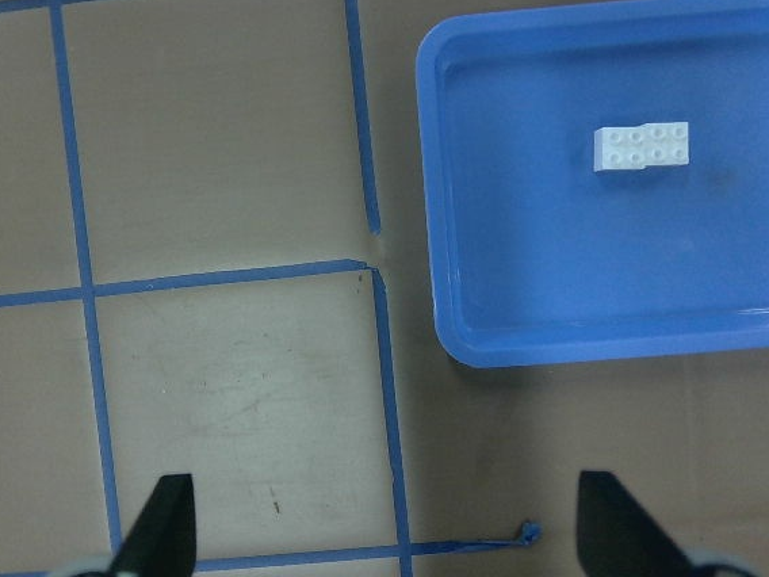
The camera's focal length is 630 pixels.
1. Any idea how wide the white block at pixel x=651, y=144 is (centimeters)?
~3.1 cm
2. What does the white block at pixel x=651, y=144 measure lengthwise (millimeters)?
~68 mm
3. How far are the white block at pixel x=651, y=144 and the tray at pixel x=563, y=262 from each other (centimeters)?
~10.9 cm
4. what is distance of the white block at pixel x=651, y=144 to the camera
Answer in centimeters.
~47.4 cm
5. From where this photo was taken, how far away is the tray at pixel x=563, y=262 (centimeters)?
~50.1 cm
